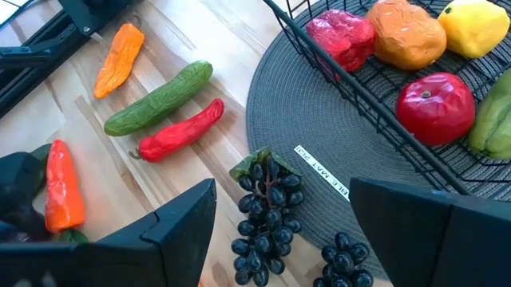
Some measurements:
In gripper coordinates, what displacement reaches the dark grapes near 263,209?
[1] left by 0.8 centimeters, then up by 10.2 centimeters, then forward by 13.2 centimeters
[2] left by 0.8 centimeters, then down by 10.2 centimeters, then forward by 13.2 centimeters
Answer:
2
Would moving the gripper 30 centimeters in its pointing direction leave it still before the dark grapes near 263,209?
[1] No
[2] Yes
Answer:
1
